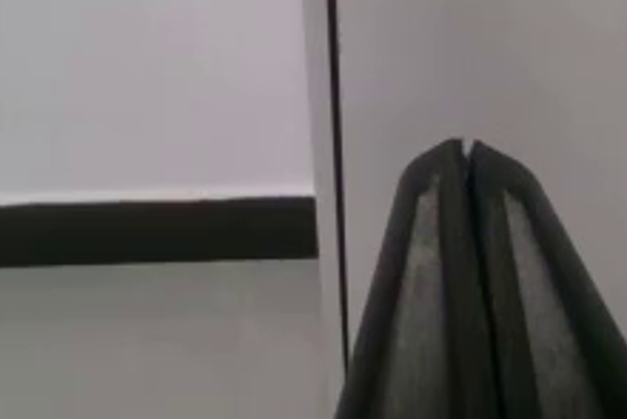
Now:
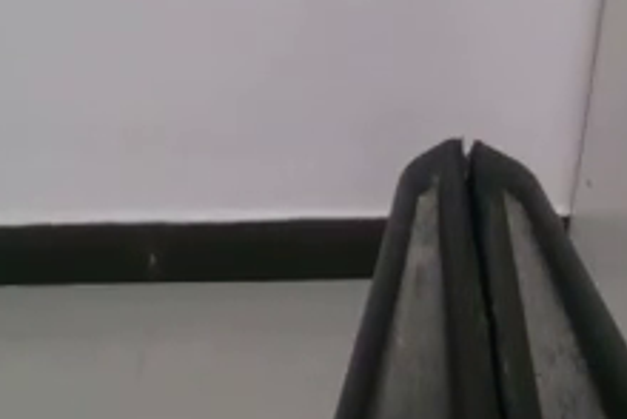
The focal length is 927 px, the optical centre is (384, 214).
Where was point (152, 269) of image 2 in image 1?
out of view
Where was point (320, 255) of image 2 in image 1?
[55, 243]
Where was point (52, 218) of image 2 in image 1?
out of view
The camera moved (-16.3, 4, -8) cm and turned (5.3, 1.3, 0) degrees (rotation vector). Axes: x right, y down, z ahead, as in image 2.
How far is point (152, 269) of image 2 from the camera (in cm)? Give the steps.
Match in image 1: out of view, so can't triangulate
Depth by eye ≈ 60.6 cm
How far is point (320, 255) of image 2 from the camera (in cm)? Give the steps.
Match in image 1: (55, 243)
Lens distortion: small
Without the rotation = (55, 243) rotated by (-5.3, -1.3, 0) degrees = (29, 330)
Disparity in x = 29 - 320 = -291 px
Pixels from centre = 29 - 384 = -355 px
Depth = (focal length · move right - pixels from centre · move ahead) / disparity = (927 · (-16.3) - (-355) · (-8)) / (-291) = (-15110.1 - 2840) / (-291) = -17950.1 / (-291) = 61.7 cm
